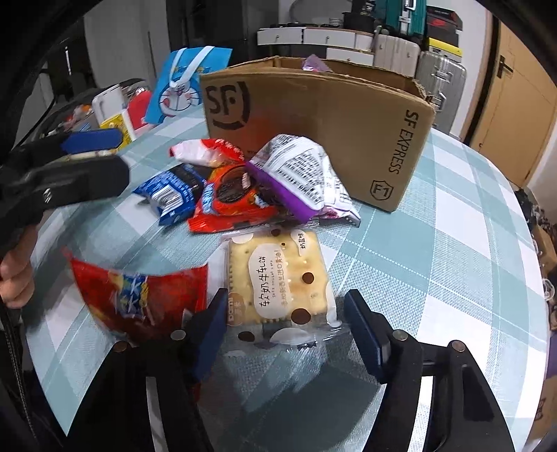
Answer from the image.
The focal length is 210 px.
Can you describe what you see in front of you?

Your black gripper fingers are reaching over a table with a striped light blue and white cover, where several colorful snack packets lie near a brown cardboard box. Bags and suitcases can be seen in the background.

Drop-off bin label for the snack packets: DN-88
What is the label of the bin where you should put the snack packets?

The snack packets should go in the bin labeled DN-88.

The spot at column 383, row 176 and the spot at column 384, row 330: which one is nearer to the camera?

Going with the spot at column 384, row 330.

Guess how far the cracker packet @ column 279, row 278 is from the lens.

I'd estimate 118 mm.

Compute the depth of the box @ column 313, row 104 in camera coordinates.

The camera is 130 mm from the box @ column 313, row 104.

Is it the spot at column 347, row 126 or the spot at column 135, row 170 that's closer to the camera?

The spot at column 347, row 126, I think.

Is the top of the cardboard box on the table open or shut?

It is open.

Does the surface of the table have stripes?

Yes, the table surface in front of you has stripes.

